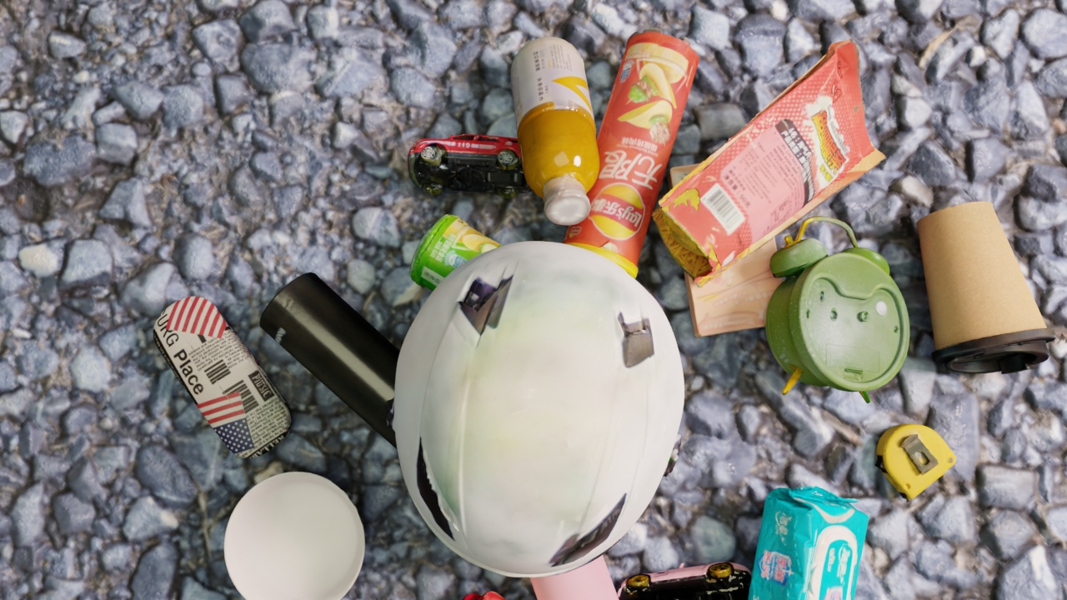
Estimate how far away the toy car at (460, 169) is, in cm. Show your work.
Opposite edges: (407, 164), (523, 168)
Actual span across the line of sight ≈ 10.6 cm
Apparent span = √((523 − 407)² + (168 − 164)²) = 116 px
Focal length ≈ 760 px
Distance from the camera = focal length × actual span ÷ apparent span = 760 × 10.6 ÷ 116 = 69.4 cm
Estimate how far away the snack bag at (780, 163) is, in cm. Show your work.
Opposite edges: (675, 260), (862, 94)
Actual span across the line of sight ≈ 21.0 cm
Apparent span = √((862 − 675)² + (260 − 94)²) = 250 px
Distance from the camera = focal length × actual span ÷ apparent span = 760 × 21.0 ÷ 250 = 63.8 cm
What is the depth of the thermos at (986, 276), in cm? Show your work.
Opposite edges: (975, 201), (997, 371)
Actual span across the line of sight ≈ 14.8 cm
Apparent span = √((997 − 975)² + (371 − 201)²) = 171 px
Distance from the camera = focal length × actual span ÷ apparent span = 760 × 14.8 ÷ 171 = 65.8 cm
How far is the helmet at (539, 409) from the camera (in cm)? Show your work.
Opposite edges: (536, 240), (536, 576)
Actual span across the line of sight ≈ 24.2 cm
Apparent span = 576 − 240 = 336 px
Distance from the camera = focal length × actual span ÷ apparent span = 760 × 24.2 ÷ 336 = 54.7 cm
